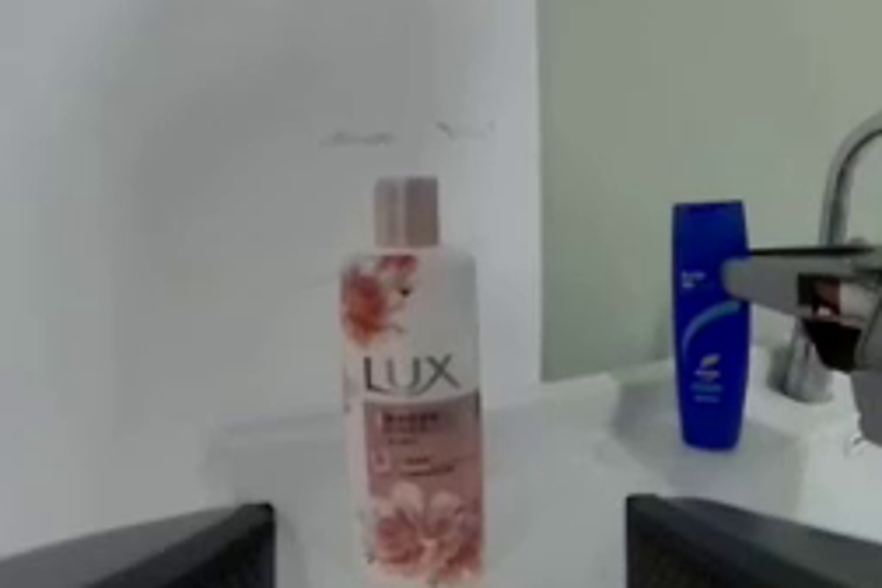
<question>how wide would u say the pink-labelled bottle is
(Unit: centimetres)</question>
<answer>I'd estimate 6.4 cm.</answer>
